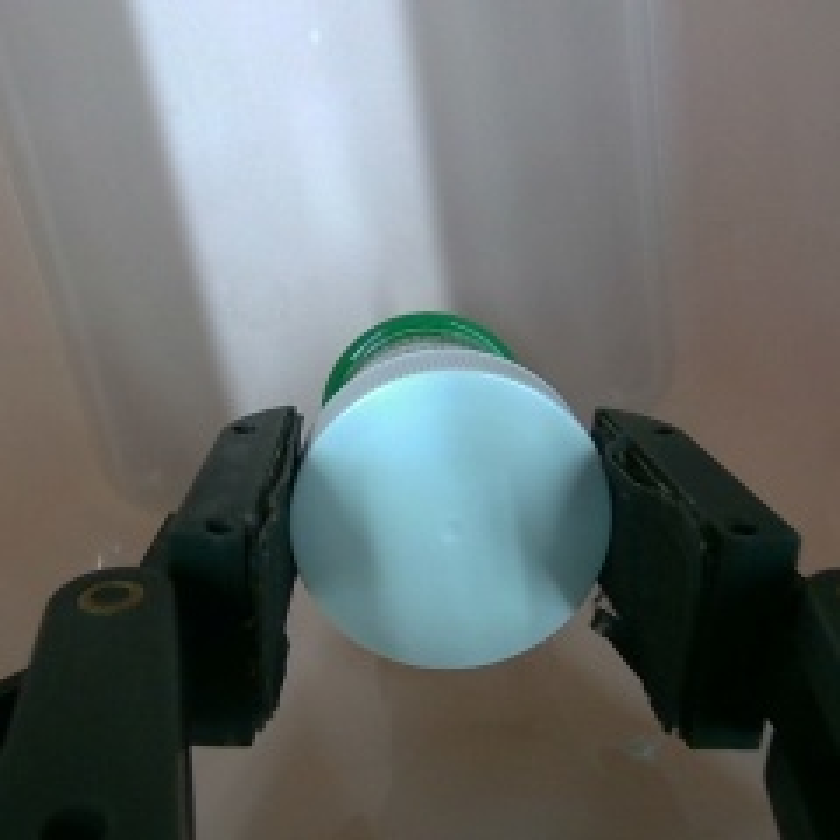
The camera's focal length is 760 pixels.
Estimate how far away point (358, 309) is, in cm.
17.5
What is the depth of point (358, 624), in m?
0.091
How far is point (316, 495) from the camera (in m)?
0.087
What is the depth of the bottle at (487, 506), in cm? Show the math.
Actual size ≈ 3.7 cm
Endpoints: (305, 450), (606, 543)
Size in pixels = √((606 - 305)² + (543 - 450)²) = 315 px
Depth = focal length · actual size / size in pixels = 760 · 3.7 / 315 = 8.9 cm
